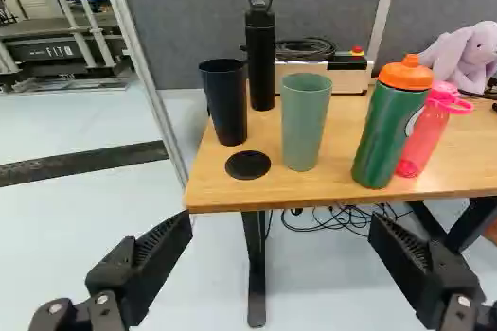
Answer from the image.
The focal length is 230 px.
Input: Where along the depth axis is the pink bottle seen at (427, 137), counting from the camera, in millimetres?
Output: 381 mm
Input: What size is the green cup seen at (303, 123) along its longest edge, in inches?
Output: 7.1 in
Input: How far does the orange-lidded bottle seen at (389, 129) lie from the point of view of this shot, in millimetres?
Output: 334 mm
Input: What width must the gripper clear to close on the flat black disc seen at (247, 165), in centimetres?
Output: 9.2 cm
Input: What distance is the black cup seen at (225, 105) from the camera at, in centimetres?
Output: 44.3 cm
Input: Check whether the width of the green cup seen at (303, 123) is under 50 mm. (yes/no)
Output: No
